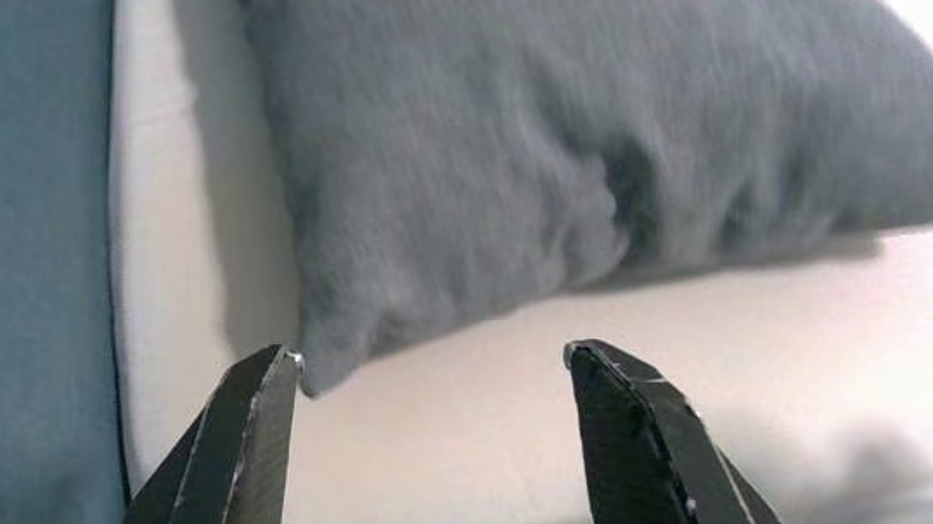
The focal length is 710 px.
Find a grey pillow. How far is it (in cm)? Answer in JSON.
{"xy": [546, 85], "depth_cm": 21.4}
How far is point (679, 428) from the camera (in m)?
0.082
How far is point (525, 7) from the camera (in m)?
0.218
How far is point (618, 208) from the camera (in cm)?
24.4
